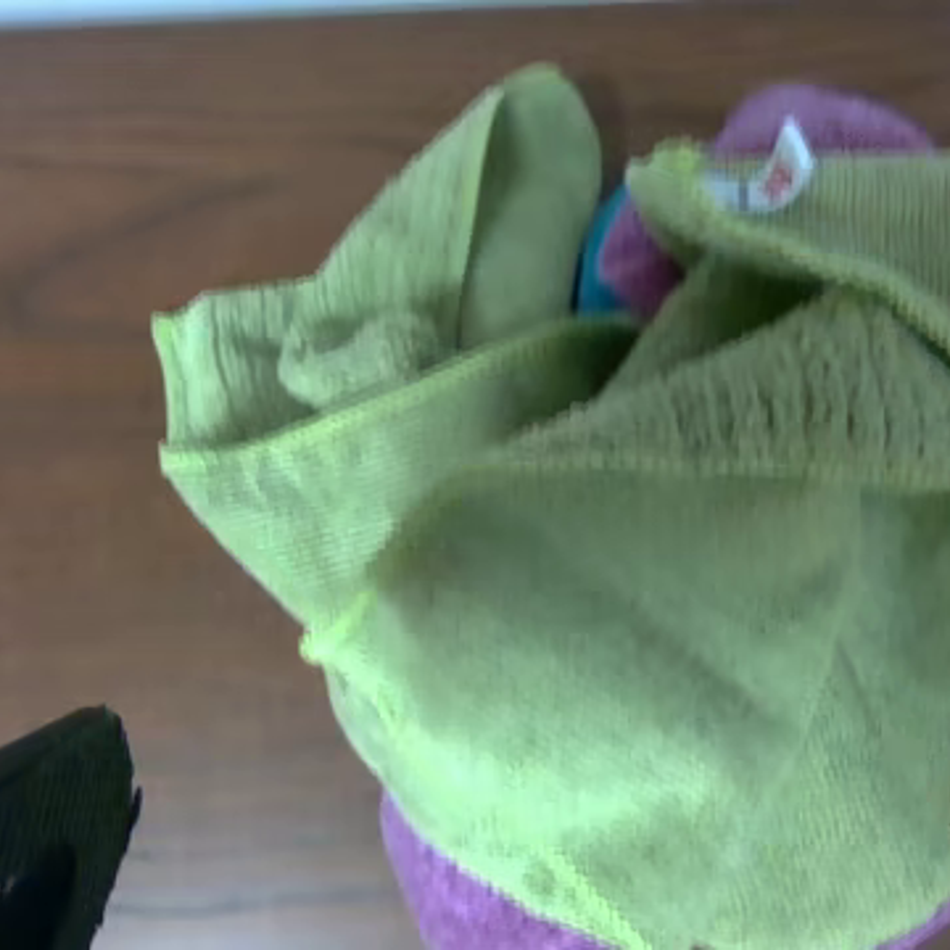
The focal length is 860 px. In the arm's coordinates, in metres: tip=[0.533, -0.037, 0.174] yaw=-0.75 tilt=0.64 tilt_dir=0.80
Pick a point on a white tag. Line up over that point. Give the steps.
White tag: pixel (753, 196)
Spot straight below the gripper: (532, 735)
Gap right in the picture ≈ 0.046 m
Gap up in the picture ≈ 0.111 m
Picture right, in the arm's axes = (cos(yaw), sin(yaw)) = (cos(-0.75), sin(-0.75)) = (0.732, -0.682)
Picture up, in the arm's axes = (-sin(yaw), cos(yaw)) = (0.682, 0.732)
Move = gap right × picture right + gap up × picture up = 0.046 × (0.732, -0.682) + 0.111 × (0.682, 0.732) = (0.109, 0.050) m
New position = tip + move = (0.533, -0.037) + (0.109, 0.050) = (0.642, 0.013) m
Length of the move = √(0.109² + 0.050²) = 0.120 m
Lined up before moving (within 0.02 m)? 0.120 ≥ 0.02, so no
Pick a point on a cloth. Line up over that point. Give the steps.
Cloth: pixel (679, 563)
Spot straight below the gripper: (532, 735)
Gap right in the picture ≈ 0.027 m
Gap up in the picture ≈ 0.032 m
Picture right, in the arm's axes = (cos(yaw), sin(yaw)) = (cos(-0.75), sin(-0.75)) = (0.732, -0.682)
Picture up, in the arm's axes = (-sin(yaw), cos(yaw)) = (0.682, 0.732)
Move = gap right × picture right + gap up × picture up = 0.027 × (0.732, -0.682) + 0.032 × (0.682, 0.732) = (0.042, 0.005) m
New position = tip + move = (0.533, -0.037) + (0.042, 0.005) = (0.575, -0.032) m
Length of the move = √(0.042² + 0.005²) = 0.042 m
Lined up before moving (within 0.02 m)? 0.042 ≥ 0.02, so no
